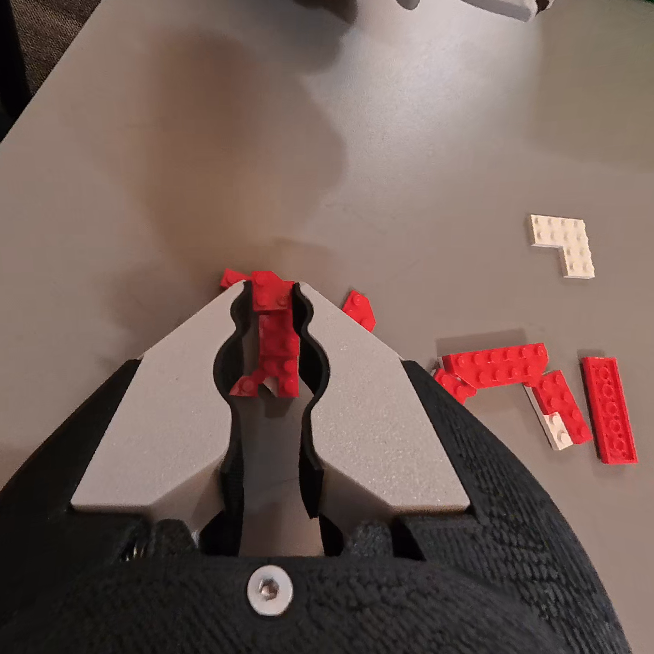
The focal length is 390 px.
How much farther point <653, 223> is than point <424, 268> from the camera: 5 centimeters.
The range from the camera to point <223, 149> is 17 centimeters.
Point <426, 280> has a depth from the camera of 19 centimeters.
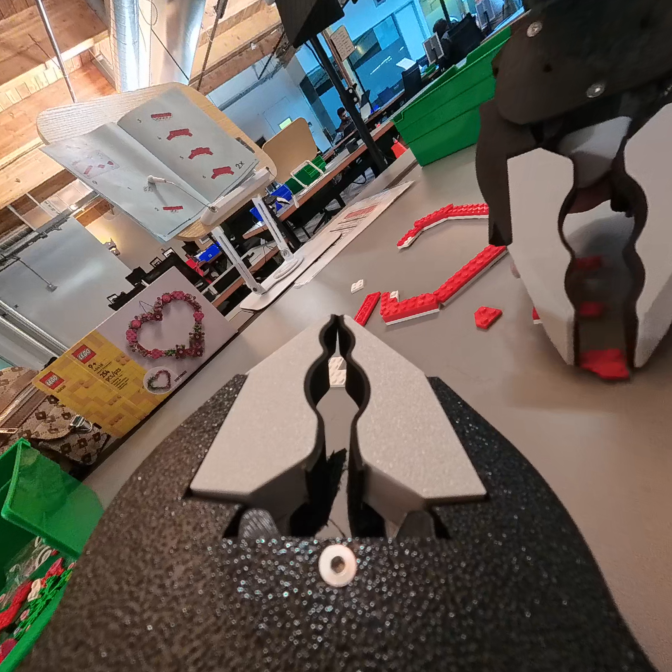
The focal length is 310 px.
How much farther point <262, 291> is than point <452, 269> from the camera: 32 centimeters.
The range from the camera to point <30, 388> is 48 centimeters.
Point <567, 132> has a depth from the camera of 15 centimeters.
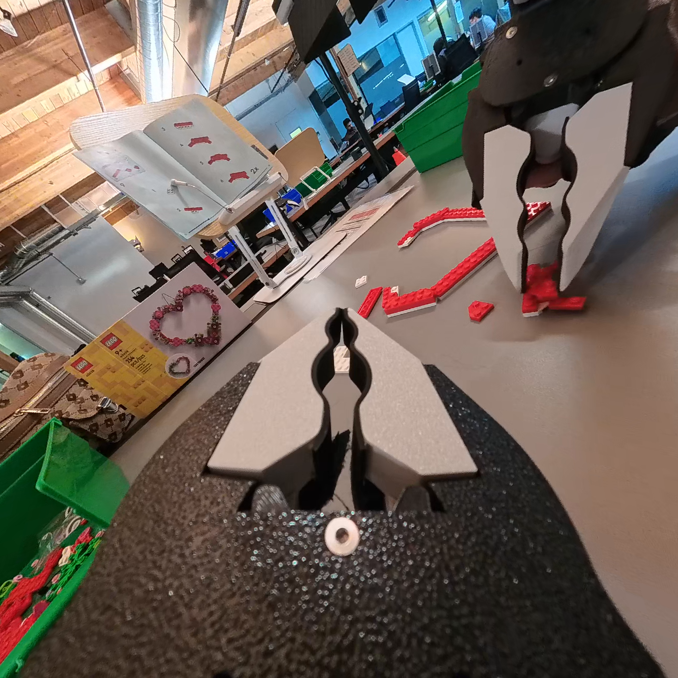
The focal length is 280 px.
How much farther point <201, 11> is than point <270, 370> from the camera: 289 centimeters.
The range from the camera to point <31, 35> is 293 centimeters.
Point <475, 471> has a depth from the camera of 6 centimeters.
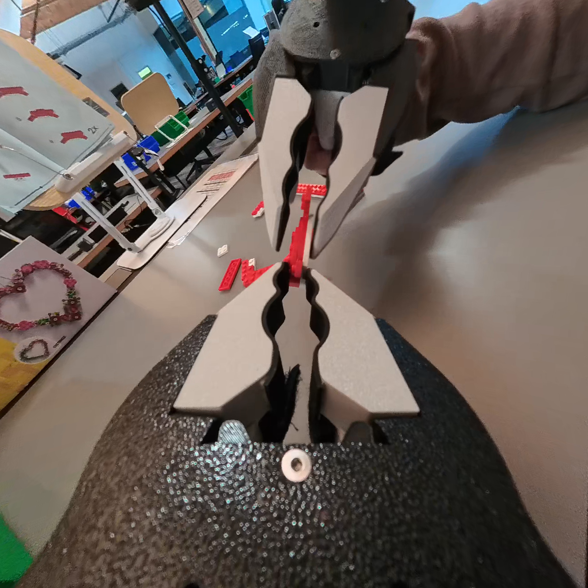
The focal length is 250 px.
How much farther point <151, 148> is than point <563, 292> from the camera: 169 centimeters.
The range from the camera to point <493, 391> is 12 centimeters.
Point <552, 468> has a depth from the camera of 10 centimeters.
